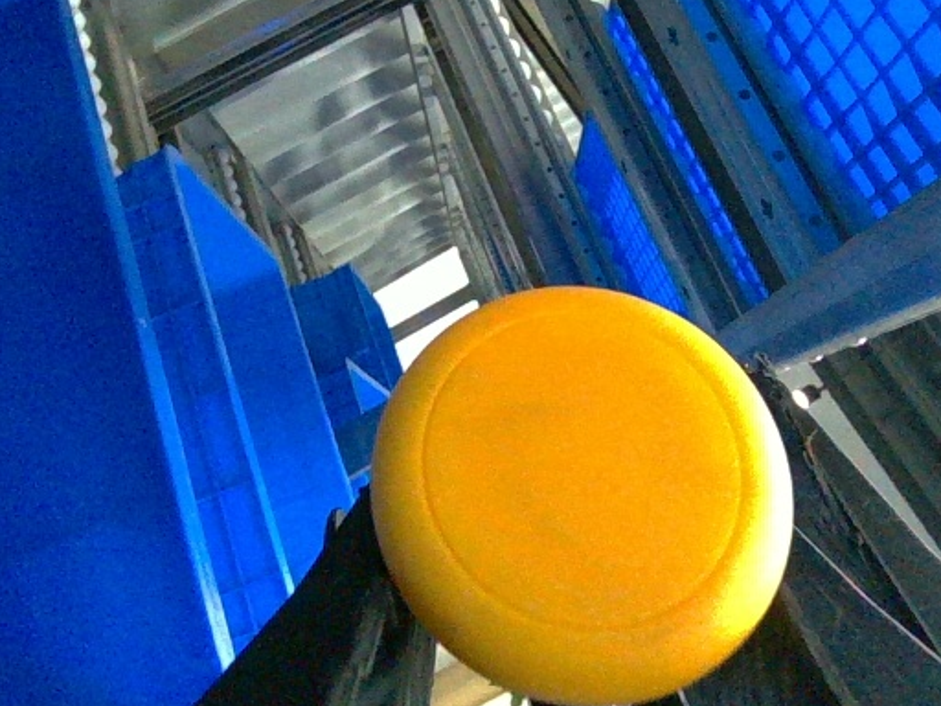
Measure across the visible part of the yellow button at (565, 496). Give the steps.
Real size ≈ 3.8 cm
Edges: (372, 496), (793, 496)
Size in pixels = 793 - 372 = 421 px
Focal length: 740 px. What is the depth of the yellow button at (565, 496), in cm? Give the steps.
Depth = focal length · real size / size in pixels = 740 · 3.8 / 421 = 6.7 cm
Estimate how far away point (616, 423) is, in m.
0.07
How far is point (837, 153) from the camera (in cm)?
35.9
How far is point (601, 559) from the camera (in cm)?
6.2
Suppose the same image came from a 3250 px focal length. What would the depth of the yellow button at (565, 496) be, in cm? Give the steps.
Depth = focal length · real size / size in pixels = 3250 · 3.8 / 421 = 29.3 cm
